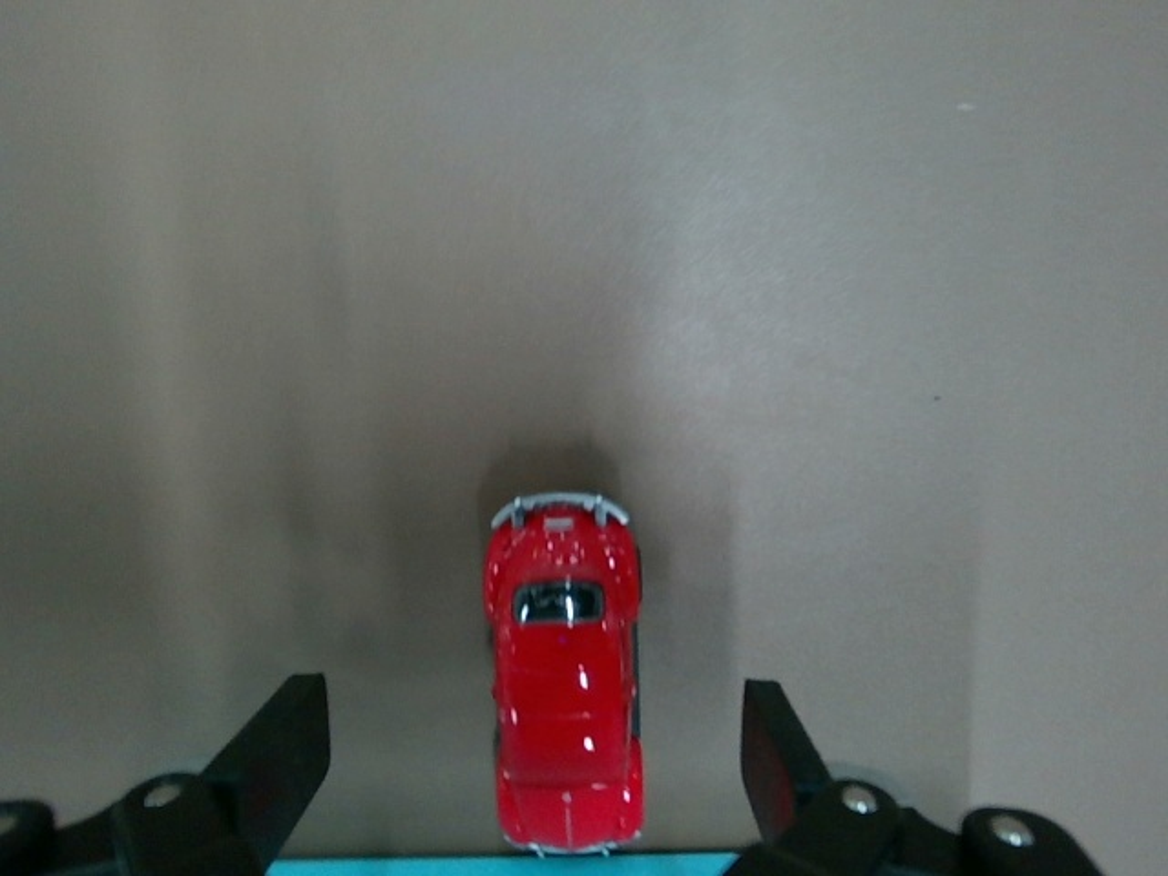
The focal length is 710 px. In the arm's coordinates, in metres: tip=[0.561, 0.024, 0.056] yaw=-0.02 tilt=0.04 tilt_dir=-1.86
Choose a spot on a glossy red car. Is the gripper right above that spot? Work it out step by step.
Glossy red car: pixel (561, 583)
Spot straight below the gripper: (547, 658)
Offset right in the image ≈ 0.004 m
Offset up in the image ≈ 0.019 m
Image right, in the arm's axes = (cos(yaw), sin(yaw)) = (cos(-0.02), sin(-0.02)) = (1.000, -0.020)
Image up, in the arm's axes = (-sin(yaw), cos(yaw)) = (0.020, 1.000)
Move = offset right * image right + offset up * image up = 0.004 * (1.000, -0.020) + 0.019 * (0.020, 1.000) = (0.004, 0.019) m
Goal = tip + move = (0.561, 0.024) + (0.004, 0.019) = (0.565, 0.043) m
Length of the move = sqrt(0.004^2 + 0.019^2) = 0.019 m
Lined up (within 0.02 m)? 0.019 < 0.02, so yes
